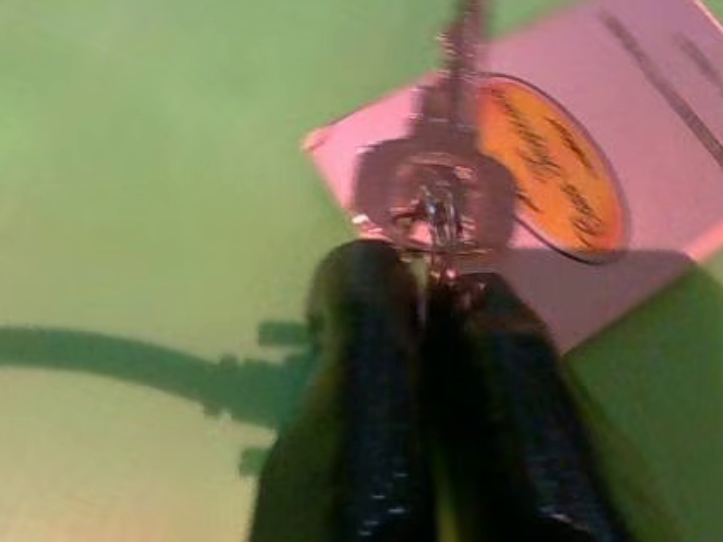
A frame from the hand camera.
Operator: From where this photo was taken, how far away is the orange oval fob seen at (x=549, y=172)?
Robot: About 119 mm.
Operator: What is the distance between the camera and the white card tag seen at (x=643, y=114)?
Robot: About 126 mm.
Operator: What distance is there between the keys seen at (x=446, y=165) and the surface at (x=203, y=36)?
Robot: About 55 mm.
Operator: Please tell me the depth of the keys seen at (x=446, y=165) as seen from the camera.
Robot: About 118 mm.
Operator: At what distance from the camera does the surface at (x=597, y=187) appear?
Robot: About 119 mm.
